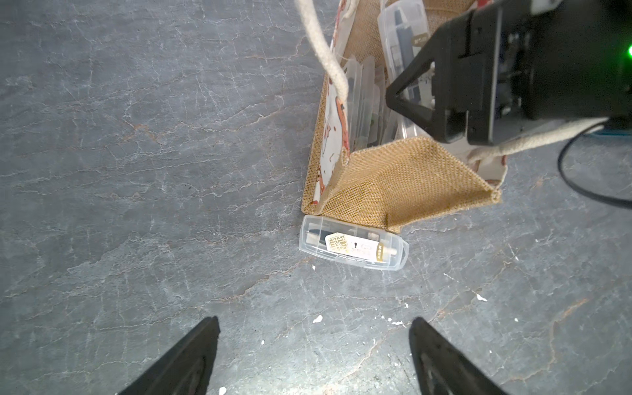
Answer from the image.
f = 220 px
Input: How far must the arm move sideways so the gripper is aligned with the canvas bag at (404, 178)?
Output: right: 8.7cm
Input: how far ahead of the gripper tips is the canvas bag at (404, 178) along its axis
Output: 13.7cm
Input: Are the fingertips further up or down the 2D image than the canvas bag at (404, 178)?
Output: down
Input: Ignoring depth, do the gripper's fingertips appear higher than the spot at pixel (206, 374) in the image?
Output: yes
